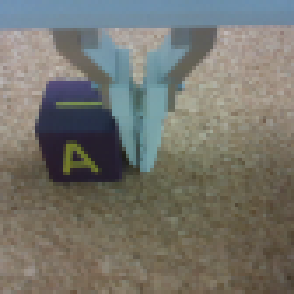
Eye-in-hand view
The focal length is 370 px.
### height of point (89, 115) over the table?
It's 3.5 cm up.

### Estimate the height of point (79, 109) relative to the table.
Its height is 3.4 cm.

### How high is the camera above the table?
It's 14.7 cm up.

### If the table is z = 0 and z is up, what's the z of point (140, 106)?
Its height is 3.2 cm.

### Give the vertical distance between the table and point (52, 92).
Its height is 3.1 cm.

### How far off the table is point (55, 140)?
Its height is 2.5 cm.

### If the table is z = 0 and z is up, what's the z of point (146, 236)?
Its height is 0.0 cm.

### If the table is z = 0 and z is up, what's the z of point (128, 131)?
Its height is 2.7 cm.

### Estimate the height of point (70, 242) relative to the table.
Its height is 0.0 cm.

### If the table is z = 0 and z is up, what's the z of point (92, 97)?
Its height is 3.6 cm.

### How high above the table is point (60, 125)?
It's 3.1 cm up.

